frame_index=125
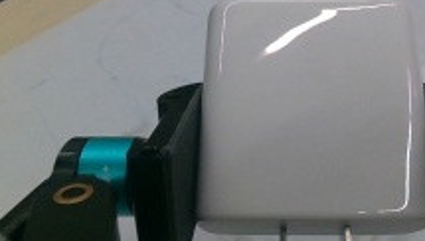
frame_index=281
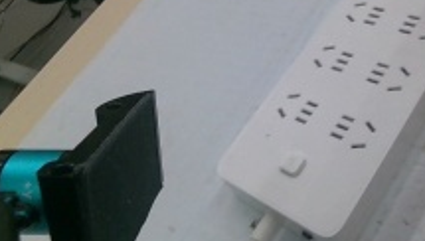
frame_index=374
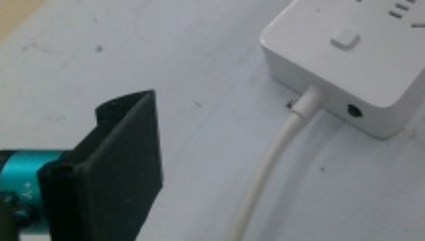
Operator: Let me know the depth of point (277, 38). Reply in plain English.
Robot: Estimated at 231mm.
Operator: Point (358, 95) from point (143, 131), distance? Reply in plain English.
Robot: Around 129mm.
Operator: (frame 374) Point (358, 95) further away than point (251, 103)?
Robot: No.
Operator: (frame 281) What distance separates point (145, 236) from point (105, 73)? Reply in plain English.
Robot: That's roughly 177mm.
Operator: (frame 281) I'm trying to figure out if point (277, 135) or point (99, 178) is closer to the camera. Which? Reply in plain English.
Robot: Point (99, 178) is closest.
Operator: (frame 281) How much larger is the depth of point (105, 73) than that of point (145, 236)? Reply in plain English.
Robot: Roughly 119mm farther from the camera.
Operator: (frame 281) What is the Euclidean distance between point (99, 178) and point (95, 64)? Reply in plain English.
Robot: It's about 365mm.
